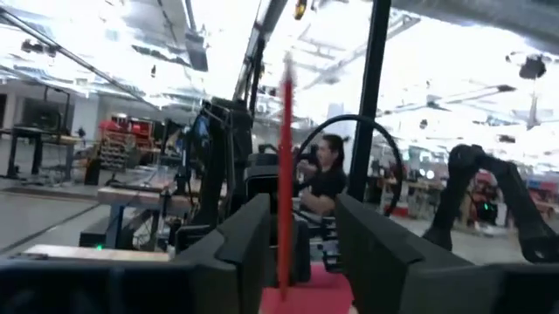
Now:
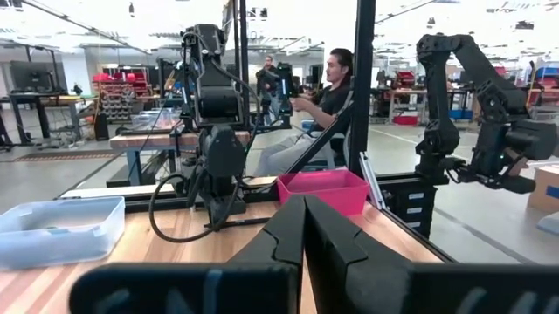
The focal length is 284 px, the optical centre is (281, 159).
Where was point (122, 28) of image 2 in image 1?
[141, 84]
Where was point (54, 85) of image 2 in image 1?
[60, 125]
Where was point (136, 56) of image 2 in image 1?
[147, 110]
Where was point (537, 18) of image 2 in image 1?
[518, 135]
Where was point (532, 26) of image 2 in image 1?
[514, 141]
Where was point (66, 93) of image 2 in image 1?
[69, 134]
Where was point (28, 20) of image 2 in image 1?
[56, 65]
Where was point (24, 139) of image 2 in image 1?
[11, 171]
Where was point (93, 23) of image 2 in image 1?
[115, 77]
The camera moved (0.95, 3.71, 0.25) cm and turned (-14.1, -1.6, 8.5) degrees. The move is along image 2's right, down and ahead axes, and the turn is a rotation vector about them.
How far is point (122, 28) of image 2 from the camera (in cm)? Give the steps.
In image 1: (141, 84)
Lens distortion: small
With the camera's turn undone = (141, 84) rotated by (14.1, 1.6, -8.5) degrees = (123, 28)
Parallax in x = 123 - 122 = 1 px, too small to triangulate
Depth by eye ≈ 446.8 cm
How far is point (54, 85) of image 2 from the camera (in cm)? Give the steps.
In image 1: (60, 125)
Lens distortion: small
With the camera's turn undone = (60, 125) rotated by (14.1, 1.6, -8.5) degrees = (55, 87)
Parallax in y = 87 - 85 = 2 px, too small to triangulate
Depth by eye ≈ 457.7 cm
